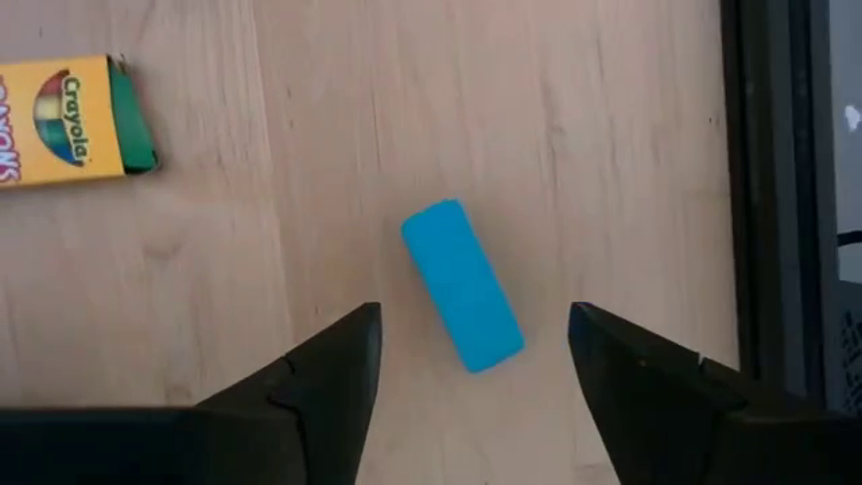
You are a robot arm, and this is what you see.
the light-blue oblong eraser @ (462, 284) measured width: 2 cm
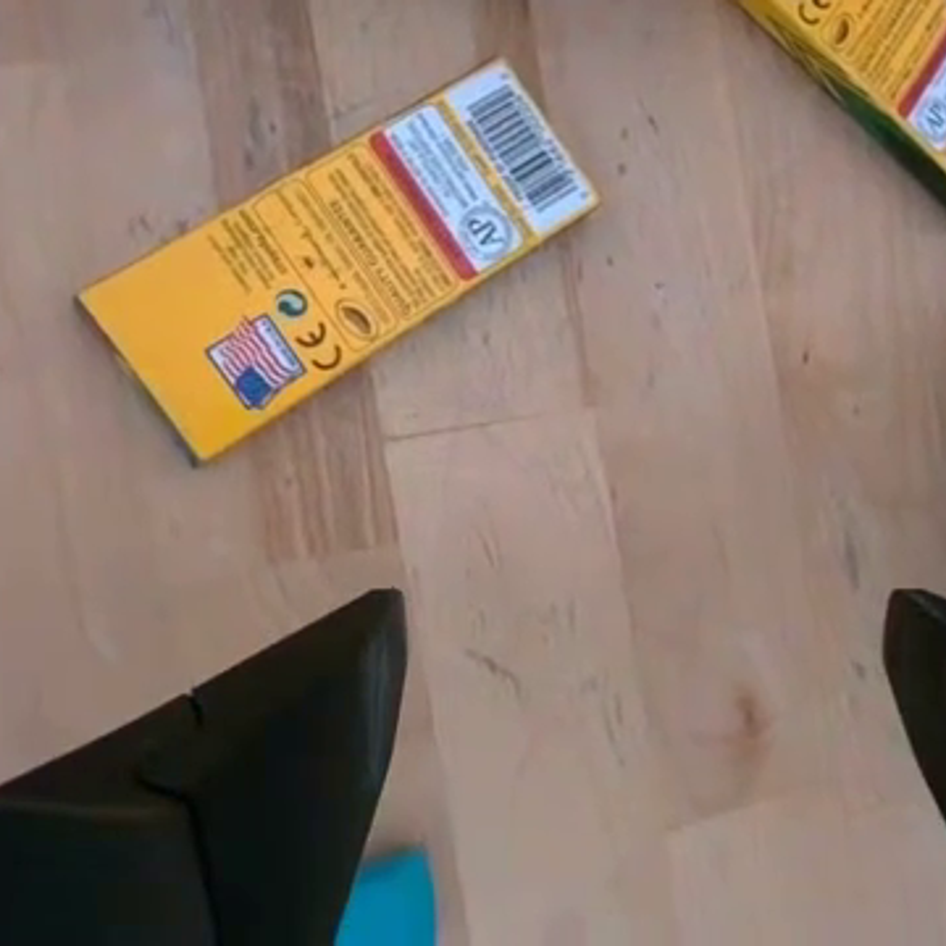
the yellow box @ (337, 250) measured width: 4 cm
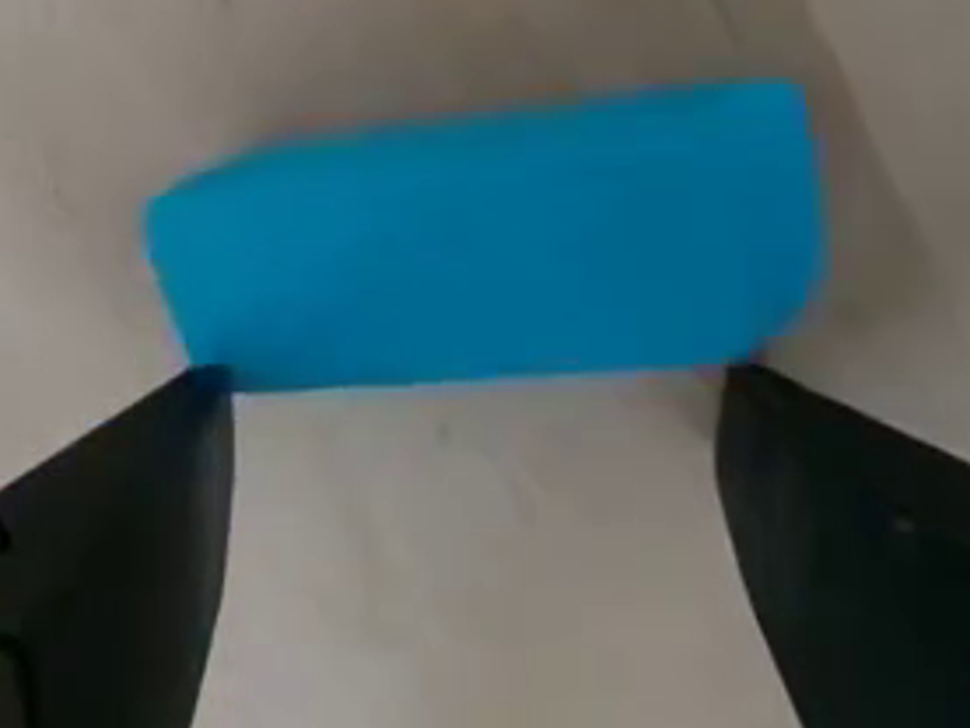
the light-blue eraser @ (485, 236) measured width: 2 cm
